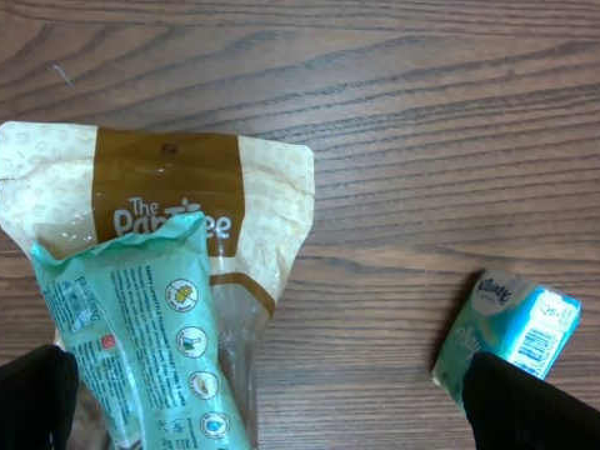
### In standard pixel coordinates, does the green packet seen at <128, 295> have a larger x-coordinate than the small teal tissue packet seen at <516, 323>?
no

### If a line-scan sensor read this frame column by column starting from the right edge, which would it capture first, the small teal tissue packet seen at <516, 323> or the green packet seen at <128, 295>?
the small teal tissue packet

